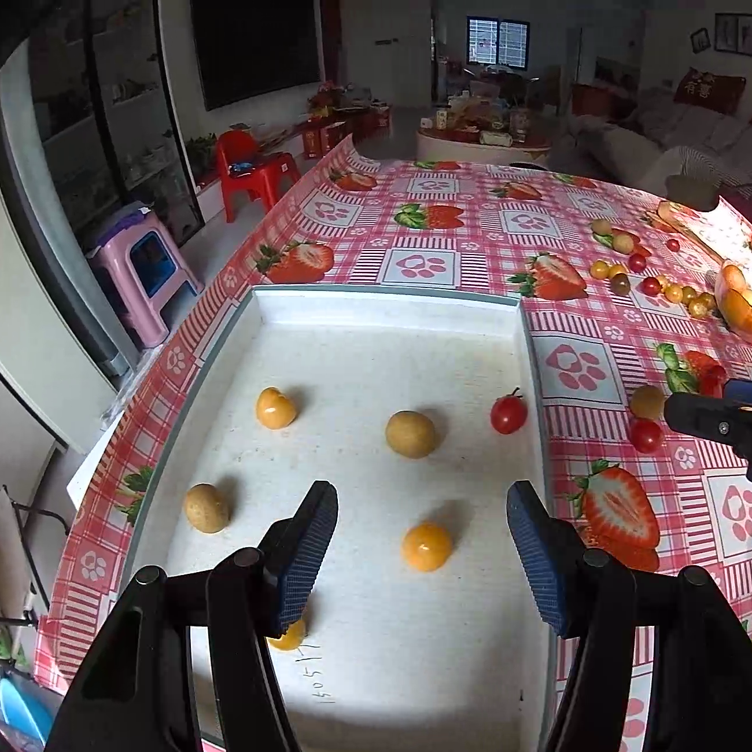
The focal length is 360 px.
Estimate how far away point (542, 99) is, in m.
3.305
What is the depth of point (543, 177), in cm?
52.8
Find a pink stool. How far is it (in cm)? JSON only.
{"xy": [140, 271], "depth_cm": 96.5}
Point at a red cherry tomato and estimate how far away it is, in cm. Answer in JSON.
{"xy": [507, 415], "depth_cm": 20.4}
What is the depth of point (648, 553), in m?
0.166
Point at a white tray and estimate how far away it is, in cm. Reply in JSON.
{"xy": [383, 308], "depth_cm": 26.2}
